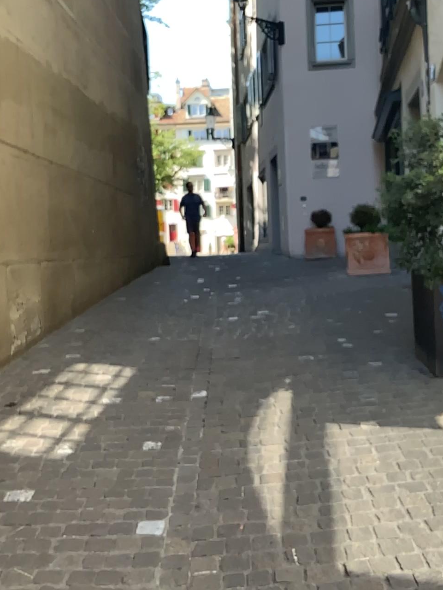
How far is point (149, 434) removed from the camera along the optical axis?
12.8 feet

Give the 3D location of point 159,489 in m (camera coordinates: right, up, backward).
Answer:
(-0.26, -0.82, -3.25)

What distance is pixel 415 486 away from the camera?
3.04 m

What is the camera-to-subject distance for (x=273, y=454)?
3.52 metres

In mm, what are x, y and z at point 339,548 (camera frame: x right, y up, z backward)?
(409, -876, -2637)

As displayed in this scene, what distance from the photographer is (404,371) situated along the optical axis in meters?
4.57

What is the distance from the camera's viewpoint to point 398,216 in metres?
4.74

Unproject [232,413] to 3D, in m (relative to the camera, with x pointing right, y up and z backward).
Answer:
(0.06, -0.65, -4.15)

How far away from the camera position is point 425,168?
4566mm

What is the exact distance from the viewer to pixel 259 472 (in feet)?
11.0

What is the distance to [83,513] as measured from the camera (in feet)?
9.99

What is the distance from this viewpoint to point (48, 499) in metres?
3.17
